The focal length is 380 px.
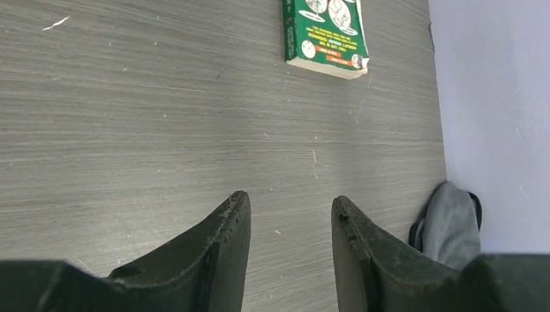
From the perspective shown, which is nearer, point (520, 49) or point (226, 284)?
point (226, 284)

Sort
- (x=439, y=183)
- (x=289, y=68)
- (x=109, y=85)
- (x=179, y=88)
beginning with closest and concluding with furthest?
(x=109, y=85), (x=179, y=88), (x=289, y=68), (x=439, y=183)

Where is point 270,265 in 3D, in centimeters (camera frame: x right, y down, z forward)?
(-0.5, 12.4, 43.3)

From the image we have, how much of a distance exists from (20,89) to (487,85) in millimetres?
724

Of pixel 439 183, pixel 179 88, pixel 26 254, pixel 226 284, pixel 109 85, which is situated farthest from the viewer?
pixel 439 183

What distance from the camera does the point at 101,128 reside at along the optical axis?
333mm

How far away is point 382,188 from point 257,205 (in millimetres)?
249

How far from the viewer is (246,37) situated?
0.45 m

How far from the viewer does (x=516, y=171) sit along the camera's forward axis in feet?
2.17

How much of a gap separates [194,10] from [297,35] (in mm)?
129

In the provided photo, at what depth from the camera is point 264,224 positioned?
0.43 metres

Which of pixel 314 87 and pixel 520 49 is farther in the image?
pixel 520 49

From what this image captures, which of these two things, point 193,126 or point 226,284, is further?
point 193,126

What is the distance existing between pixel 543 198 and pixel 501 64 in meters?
0.25

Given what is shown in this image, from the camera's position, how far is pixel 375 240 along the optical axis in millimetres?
92

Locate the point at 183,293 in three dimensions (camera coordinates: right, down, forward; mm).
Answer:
(-15, 22, 62)

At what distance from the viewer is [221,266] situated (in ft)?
0.29

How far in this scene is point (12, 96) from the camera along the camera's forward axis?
0.29 m

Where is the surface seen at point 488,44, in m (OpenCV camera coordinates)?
(0.406, -0.211, 0.698)

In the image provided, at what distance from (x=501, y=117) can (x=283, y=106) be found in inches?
18.05

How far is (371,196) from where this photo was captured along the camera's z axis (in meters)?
0.57

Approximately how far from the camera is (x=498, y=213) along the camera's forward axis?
687 mm

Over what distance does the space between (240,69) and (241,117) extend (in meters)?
0.06
